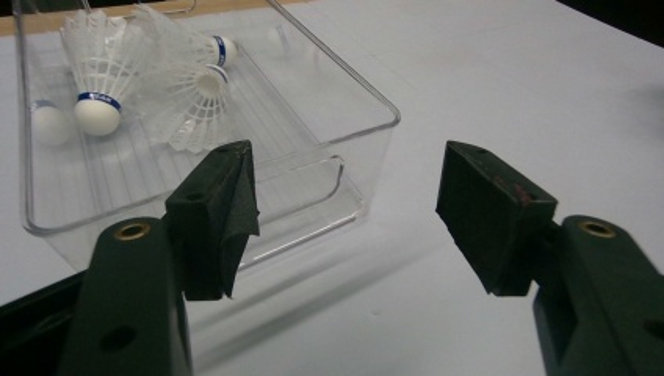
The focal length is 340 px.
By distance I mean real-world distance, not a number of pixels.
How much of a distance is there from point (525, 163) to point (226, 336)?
0.321 m

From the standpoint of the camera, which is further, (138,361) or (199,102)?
(199,102)

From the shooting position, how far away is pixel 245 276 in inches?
9.49

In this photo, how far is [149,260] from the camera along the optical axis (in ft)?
0.209

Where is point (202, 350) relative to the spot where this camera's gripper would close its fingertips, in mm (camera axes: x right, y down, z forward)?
(-84, 104, 98)

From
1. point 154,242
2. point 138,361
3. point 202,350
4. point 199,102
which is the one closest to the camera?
point 138,361

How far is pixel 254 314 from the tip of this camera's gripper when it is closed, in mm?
157

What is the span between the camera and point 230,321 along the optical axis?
0.720ft

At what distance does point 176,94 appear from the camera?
1.032 ft

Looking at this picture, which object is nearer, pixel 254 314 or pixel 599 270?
pixel 599 270

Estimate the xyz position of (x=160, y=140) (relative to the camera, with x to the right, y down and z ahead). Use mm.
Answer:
(-158, -44, 311)

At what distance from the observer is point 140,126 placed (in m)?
0.318

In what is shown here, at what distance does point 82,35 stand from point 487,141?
1.327 ft

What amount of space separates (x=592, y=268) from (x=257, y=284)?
0.210 m

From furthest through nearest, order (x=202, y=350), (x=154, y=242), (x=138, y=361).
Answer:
(x=202, y=350)
(x=154, y=242)
(x=138, y=361)

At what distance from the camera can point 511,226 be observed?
0.078 meters

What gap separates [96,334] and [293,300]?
193 mm

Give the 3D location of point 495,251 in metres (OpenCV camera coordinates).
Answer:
(0.040, 0.016, 0.084)

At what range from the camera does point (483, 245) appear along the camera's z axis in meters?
0.089

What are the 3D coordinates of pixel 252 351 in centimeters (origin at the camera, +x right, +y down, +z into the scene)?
(-4.9, 10.1, 20.9)

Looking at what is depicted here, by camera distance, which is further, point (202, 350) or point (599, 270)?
point (202, 350)

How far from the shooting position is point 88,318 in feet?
0.171

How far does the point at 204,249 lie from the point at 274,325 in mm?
163

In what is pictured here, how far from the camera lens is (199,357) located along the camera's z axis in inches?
7.96

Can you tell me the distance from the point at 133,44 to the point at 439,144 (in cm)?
30.8

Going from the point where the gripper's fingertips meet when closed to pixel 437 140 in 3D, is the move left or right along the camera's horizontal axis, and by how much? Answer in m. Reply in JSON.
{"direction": "right", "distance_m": 0.107}

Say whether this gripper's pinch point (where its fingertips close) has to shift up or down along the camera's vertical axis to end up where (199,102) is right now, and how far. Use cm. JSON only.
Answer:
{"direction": "up", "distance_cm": 7.4}
